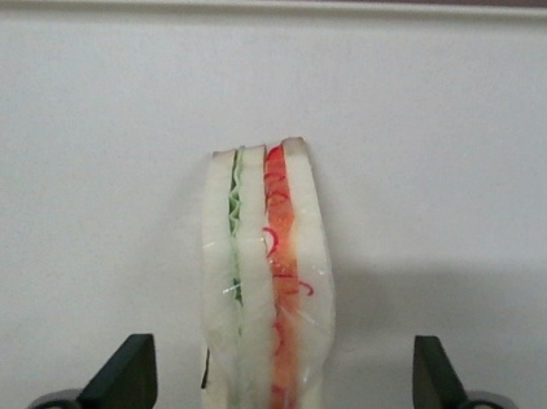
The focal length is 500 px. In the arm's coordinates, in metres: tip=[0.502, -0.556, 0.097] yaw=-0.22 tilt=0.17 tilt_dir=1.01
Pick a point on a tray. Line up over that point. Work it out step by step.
Tray: pixel (61, 130)
Spot straight below the gripper: (288, 325)
Gap right in the picture ≈ -0.112 m
Gap up in the picture ≈ 0.083 m
Picture right, in the arm's axes = (cos(yaw), sin(yaw)) = (cos(-0.22), sin(-0.22)) = (0.976, -0.218)
Picture up, in the arm's axes = (-sin(yaw), cos(yaw)) = (0.218, 0.976)
Move = gap right * picture right + gap up * picture up = -0.112 * (0.976, -0.218) + 0.083 * (0.218, 0.976) = (-0.091, 0.105) m
Goal = tip + move = (0.502, -0.556) + (-0.091, 0.105) = (0.411, -0.451) m
Length of the move = sqrt((-0.091)^2 + 0.105^2) = 0.139 m
Already lined up (within 0.02 m)? 0.139 >= 0.02, so no
